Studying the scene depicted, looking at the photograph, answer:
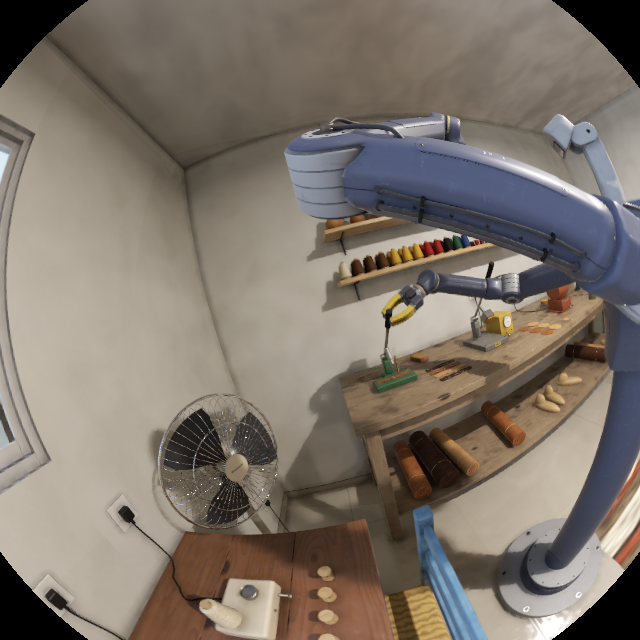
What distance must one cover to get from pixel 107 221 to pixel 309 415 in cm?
148.2

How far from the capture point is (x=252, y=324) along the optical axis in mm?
1391

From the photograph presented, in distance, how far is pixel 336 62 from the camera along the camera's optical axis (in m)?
0.742

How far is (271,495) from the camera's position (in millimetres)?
1260

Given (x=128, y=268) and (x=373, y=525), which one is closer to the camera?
(x=128, y=268)

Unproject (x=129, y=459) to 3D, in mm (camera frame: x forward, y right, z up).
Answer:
(449, -554, -406)

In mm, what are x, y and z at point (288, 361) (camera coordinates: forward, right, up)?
(1409, -189, -250)

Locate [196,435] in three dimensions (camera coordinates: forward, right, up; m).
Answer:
(0.470, -0.295, -0.276)

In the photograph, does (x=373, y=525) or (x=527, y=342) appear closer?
(x=527, y=342)

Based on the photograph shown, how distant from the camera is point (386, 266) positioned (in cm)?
122.5

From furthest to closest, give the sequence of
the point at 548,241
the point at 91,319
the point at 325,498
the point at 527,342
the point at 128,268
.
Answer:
the point at 325,498
the point at 527,342
the point at 128,268
the point at 91,319
the point at 548,241

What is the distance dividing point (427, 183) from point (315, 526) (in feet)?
5.724

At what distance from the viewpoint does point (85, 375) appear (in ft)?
1.331

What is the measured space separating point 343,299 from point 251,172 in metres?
1.045

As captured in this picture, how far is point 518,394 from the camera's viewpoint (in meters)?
1.338

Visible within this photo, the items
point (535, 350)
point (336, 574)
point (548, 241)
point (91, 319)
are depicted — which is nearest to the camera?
point (548, 241)

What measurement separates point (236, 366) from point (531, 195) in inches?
59.58

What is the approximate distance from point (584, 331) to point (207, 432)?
335.7 cm

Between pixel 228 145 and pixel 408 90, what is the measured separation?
1.319m

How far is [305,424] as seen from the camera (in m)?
1.437

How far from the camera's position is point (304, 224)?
1.358 metres

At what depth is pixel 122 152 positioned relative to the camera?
2.048 ft

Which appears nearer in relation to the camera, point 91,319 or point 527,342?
point 91,319
